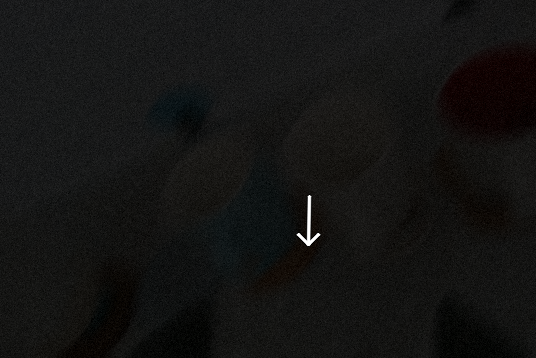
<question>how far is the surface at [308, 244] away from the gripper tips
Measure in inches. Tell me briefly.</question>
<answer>The surface at [308, 244] is located 10.5 inches from the end effector's fingertips.</answer>
